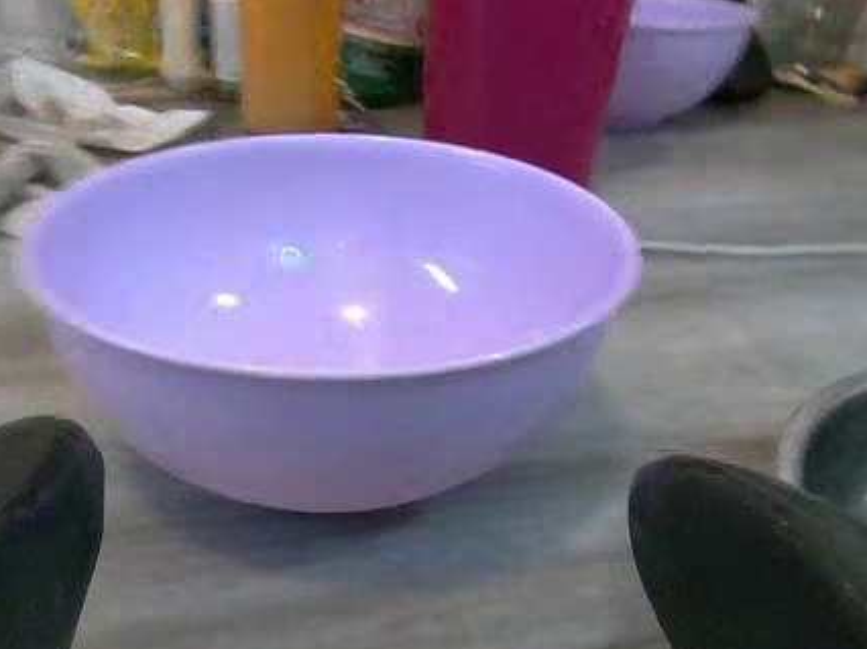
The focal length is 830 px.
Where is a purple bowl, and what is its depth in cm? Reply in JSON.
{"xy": [326, 306], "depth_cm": 23.9}
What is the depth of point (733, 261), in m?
0.324
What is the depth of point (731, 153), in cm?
44.3
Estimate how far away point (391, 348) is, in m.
0.228
